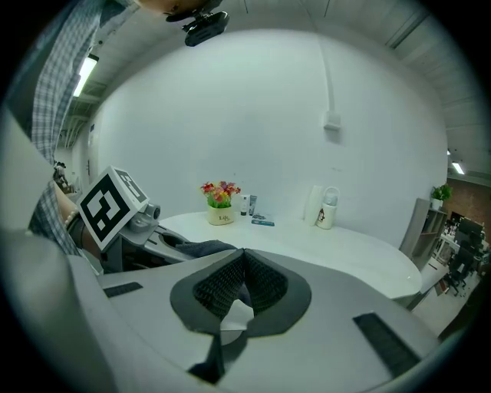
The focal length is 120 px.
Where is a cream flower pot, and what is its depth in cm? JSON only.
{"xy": [217, 216], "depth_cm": 49.6}
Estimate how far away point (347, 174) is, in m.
0.537
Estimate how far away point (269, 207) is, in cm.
66.9
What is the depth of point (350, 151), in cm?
50.6
